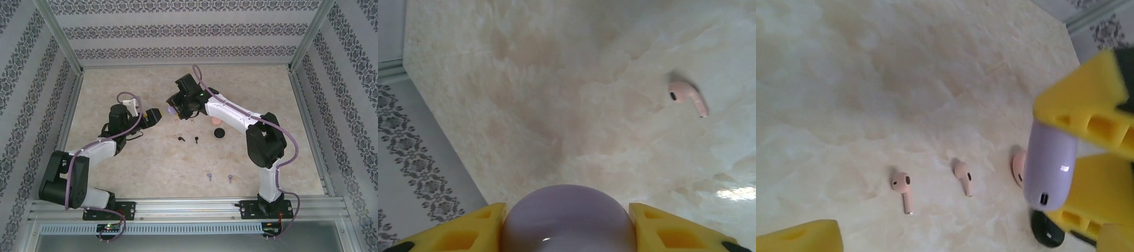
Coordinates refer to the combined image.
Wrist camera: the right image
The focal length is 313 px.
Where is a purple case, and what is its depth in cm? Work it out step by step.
Pixel: (1049, 168)
Endpoints: (1040, 211), (1056, 128)
Span in pixels = sqrt((1056 - 1040)^2 + (211 - 128)^2) = 85 px
Actual span: about 3.7 cm
Depth = focal length * actual span / span in pixels = 313 * 3.7 / 85 = 13.6 cm
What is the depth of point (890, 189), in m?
0.236
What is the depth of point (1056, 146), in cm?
12.7
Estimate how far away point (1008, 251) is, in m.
0.310
